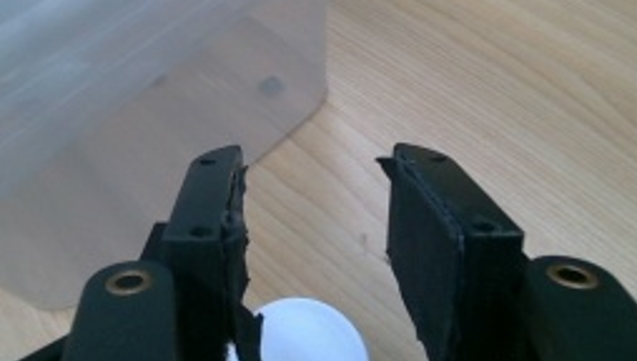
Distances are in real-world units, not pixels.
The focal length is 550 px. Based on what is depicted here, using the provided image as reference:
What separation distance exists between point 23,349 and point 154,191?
0.269 ft

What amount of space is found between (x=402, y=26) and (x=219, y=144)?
0.13 metres

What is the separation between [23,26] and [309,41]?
0.385 ft

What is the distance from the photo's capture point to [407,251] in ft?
0.31

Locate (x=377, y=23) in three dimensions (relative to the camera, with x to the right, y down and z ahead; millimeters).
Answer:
(31, -84, 291)

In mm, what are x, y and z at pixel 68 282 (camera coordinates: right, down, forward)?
(-96, 39, 204)

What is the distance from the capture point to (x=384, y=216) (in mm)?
233

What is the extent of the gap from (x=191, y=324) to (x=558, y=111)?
0.23 metres

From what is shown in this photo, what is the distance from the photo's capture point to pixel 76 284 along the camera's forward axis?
20.8 cm

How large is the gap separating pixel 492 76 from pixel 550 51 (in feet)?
0.11

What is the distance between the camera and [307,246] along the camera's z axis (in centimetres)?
22.7

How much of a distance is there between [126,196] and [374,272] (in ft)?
0.33

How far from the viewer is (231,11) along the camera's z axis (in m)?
0.17

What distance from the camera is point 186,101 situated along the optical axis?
0.18 metres

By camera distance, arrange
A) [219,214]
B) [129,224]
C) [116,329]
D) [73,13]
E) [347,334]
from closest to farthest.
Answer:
[116,329]
[219,214]
[73,13]
[347,334]
[129,224]

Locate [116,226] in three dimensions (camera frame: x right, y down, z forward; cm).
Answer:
(-7.6, 1.7, 20.1)

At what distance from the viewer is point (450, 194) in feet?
0.27

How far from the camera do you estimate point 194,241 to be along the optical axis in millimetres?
73

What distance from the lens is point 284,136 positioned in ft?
0.83

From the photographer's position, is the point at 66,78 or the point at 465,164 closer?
the point at 66,78

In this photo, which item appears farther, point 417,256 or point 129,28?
point 129,28

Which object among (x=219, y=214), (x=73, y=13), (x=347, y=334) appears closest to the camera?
(x=219, y=214)

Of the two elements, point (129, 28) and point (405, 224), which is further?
point (129, 28)
